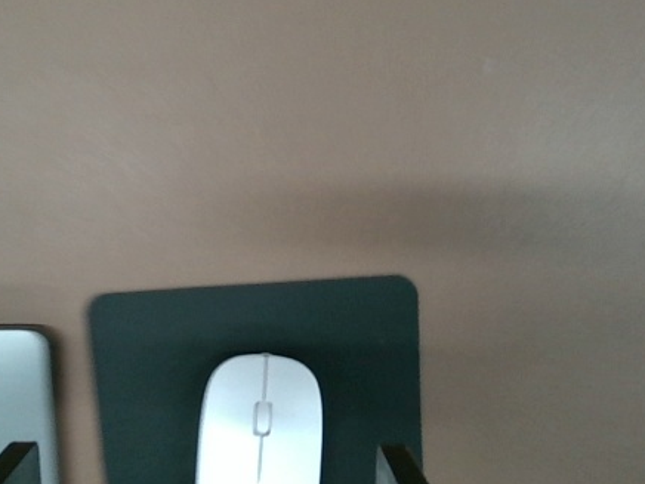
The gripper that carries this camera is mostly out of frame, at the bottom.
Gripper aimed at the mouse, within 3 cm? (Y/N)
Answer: N
